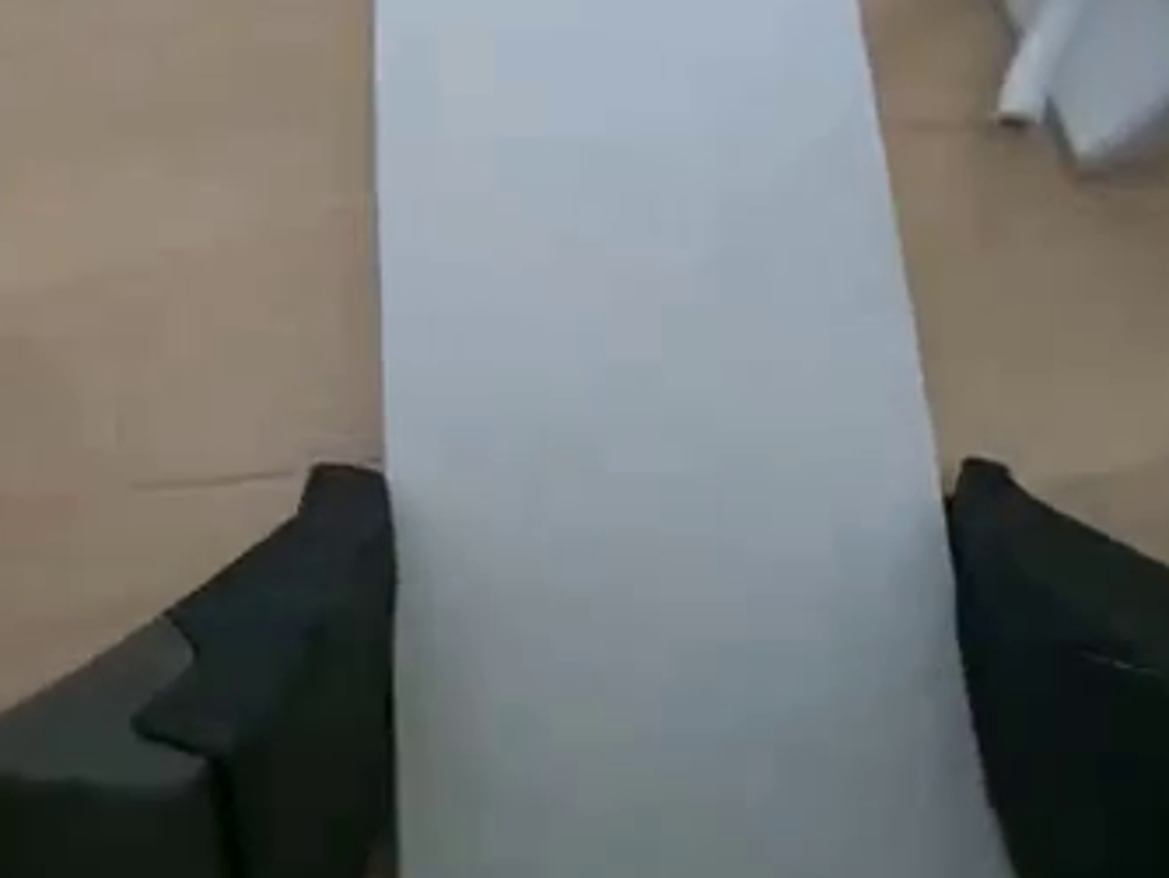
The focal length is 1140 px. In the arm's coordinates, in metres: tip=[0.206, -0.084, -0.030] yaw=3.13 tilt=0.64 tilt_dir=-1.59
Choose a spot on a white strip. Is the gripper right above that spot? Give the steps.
White strip: at (642, 320)
Where the gripper would land: (663, 524)
Error right in the image ≈ -0.002 m
Error up in the image ≈ 0.016 m
Image right, in the arm's axes = (cos(yaw), sin(yaw)) = (cos(3.13), sin(3.13)) = (-1.000, 0.012)
Image up, in the arm's axes = (-sin(yaw), cos(yaw)) = (-0.012, -1.000)
Move = error right · image right + error up · image up = -0.002 · (-1.000, 0.012) + 0.016 · (-0.012, -1.000) = (0.002, -0.016) m
New position = tip + move = (0.206, -0.084) + (0.002, -0.016) = (0.208, -0.100) m
Length of the move = √(0.002² + (-0.016)²) = 0.016 m
Lined up (within 0.02 m)? 0.016 < 0.02, so yes
